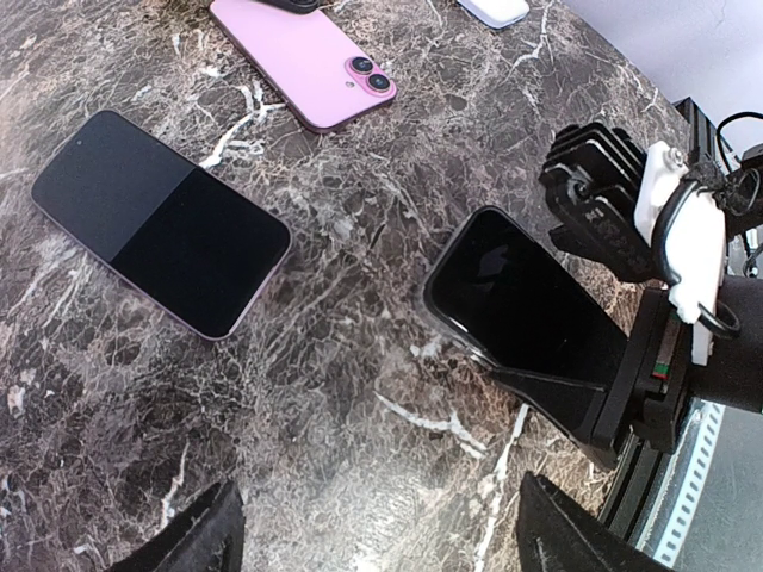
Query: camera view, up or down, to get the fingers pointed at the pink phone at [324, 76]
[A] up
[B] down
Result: [A] up
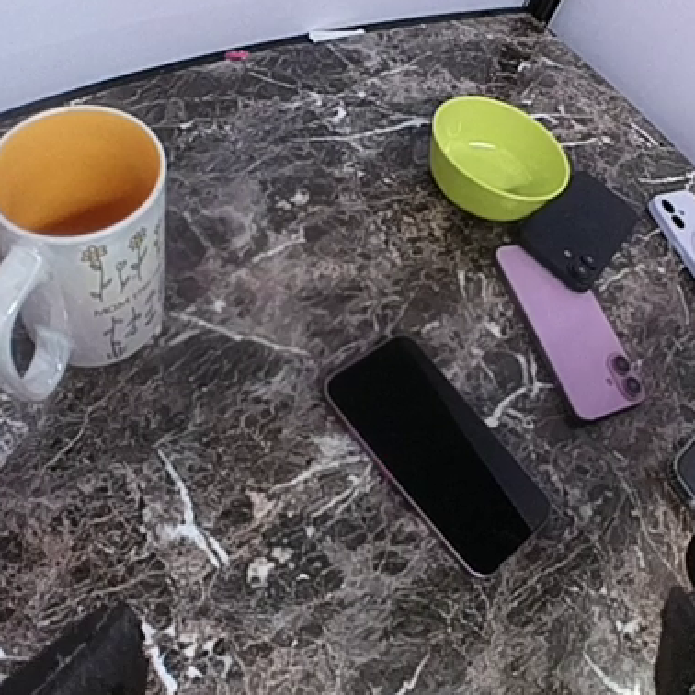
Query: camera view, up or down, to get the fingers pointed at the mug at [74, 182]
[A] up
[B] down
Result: [A] up
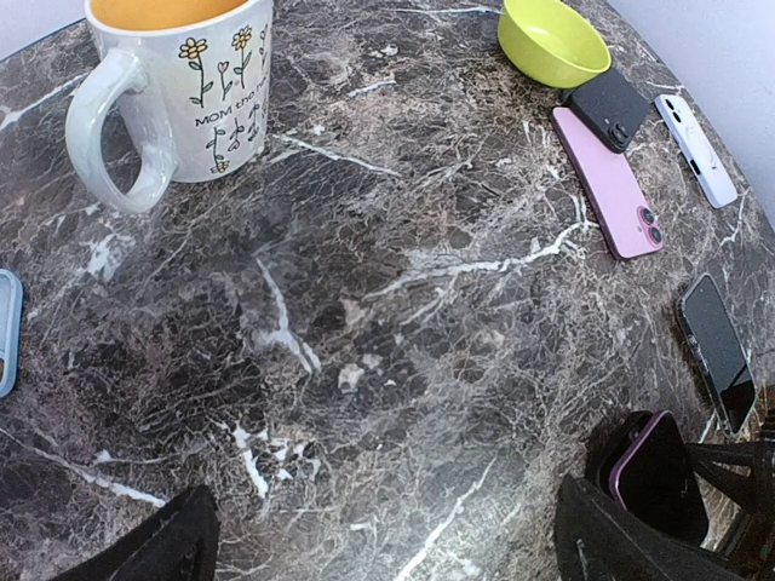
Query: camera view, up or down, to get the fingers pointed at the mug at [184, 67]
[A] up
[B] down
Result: [A] up
